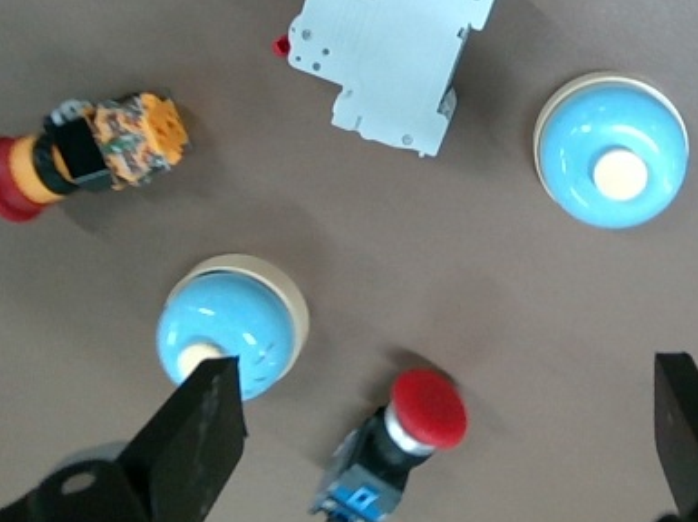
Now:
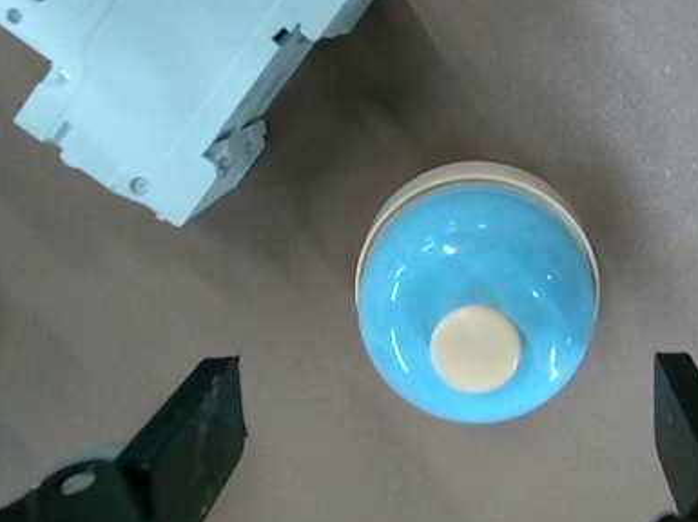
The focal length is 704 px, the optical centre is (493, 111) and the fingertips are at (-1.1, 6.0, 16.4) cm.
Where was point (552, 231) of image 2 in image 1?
[646, 101]
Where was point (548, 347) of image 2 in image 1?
[661, 168]
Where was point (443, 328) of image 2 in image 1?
[598, 170]
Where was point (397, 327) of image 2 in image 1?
[572, 179]
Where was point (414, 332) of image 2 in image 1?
[583, 177]
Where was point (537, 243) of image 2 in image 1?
[639, 110]
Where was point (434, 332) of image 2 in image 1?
[593, 174]
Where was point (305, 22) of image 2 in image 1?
[473, 21]
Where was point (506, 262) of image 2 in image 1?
[624, 126]
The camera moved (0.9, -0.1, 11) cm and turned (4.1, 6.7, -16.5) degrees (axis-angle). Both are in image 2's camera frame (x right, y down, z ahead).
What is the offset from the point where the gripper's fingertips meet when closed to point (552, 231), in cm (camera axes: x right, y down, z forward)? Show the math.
Match in image 1: (646, 101)
Lens distortion: small
Corrected for the turn = (646, 101) rotated by (-4.1, -6.7, 16.5) degrees = (552, 182)
Disparity in y = 182 - 231 = -49 px
Pixels from centre = 182 - 111 = 71 px
Depth = (focal length * move down - pixels from centre * move ahead) / disparity = (704 * (-0.1) - 71 * 11) / (-49) = (-70.4 - 781) / (-49) = -851.4 / (-49) = 17.4 cm
Right of the camera = (x - centre x) * depth / focal length = (552 - 493) * 17.4 / 704 = 1.5 cm
Down from the camera = (y - centre y) * depth / focal length = (231 - 111) * 17.4 / 704 = 3.0 cm
From the fingertips = (right, down, depth) - fingertips = (1.5, 3.0, 17.4) - (-1.1, 6.0, 16.4) = (2.6, -3.0, 1.0) cm
Is that point where the fingertips would close? no
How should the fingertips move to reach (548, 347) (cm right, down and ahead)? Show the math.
Match in image 1: (661, 168)
Lens distortion: small
Corrected for the turn = (661, 168) rotated by (-4.1, -6.7, 16.5) degrees = (548, 250)
Disparity in y = 250 - 347 = -97 px
Pixels from centre = 250 - 111 = 139 px
Depth = (focal length * move down - pixels from centre * move ahead) / disparity = (704 * (-0.1) - 139 * 11) / (-97) = (-70.4 - 1529) / (-97) = -1599.4 / (-97) = 16.5 cm
Right of the camera = (x - centre x) * depth / focal length = (548 - 493) * 16.5 / 704 = 1.3 cm
Down from the camera = (y - centre y) * depth / focal length = (347 - 111) * 16.5 / 704 = 5.5 cm
From the fingertips = (right, down, depth) - fingertips = (1.3, 5.5, 16.5) - (-1.1, 6.0, 16.4) = (2.4, -0.5, 0.1) cm
Is that point where the fingertips would close? maybe
